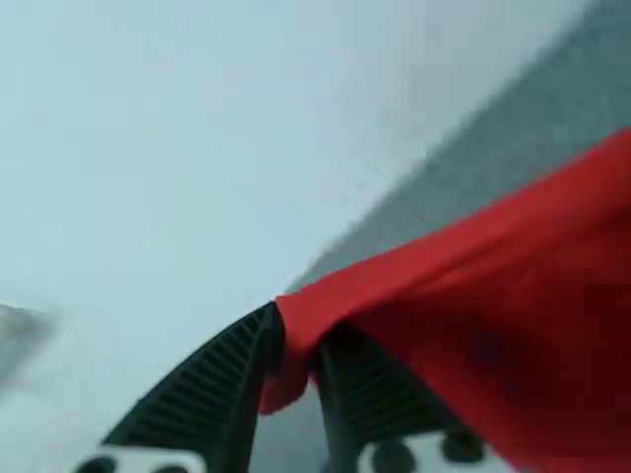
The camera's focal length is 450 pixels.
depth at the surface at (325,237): 0.53m
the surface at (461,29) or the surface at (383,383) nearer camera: The surface at (383,383)
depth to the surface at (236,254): 0.53m
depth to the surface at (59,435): 0.57m
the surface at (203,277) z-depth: 0.53m
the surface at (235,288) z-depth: 0.54m
